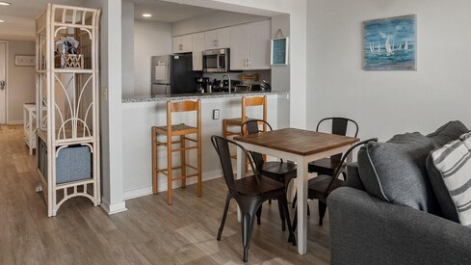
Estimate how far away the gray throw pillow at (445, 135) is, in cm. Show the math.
Opposite edges: (432, 143), (463, 123)
True size ≈ 26.2 cm
Apparent size = √((463 − 432)² + (143 − 123)²) = 37 px
Focal length ≈ 340 px
Depth = focal length × true size / apparent size = 340 × 26.2 / 37 = 240.8 cm
